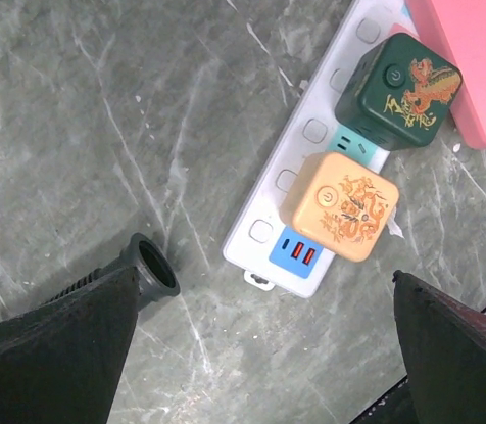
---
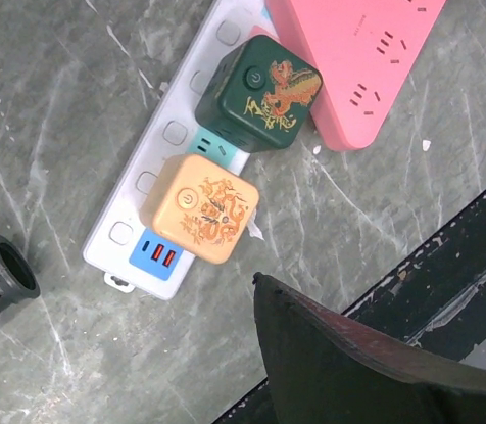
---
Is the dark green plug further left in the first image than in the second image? No.
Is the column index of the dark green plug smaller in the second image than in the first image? Yes.
